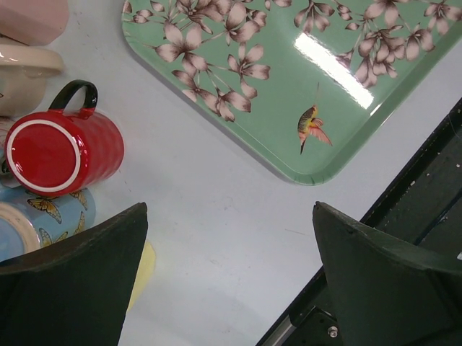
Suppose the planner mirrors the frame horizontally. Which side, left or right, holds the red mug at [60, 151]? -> Right.
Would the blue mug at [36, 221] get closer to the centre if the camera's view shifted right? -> No.
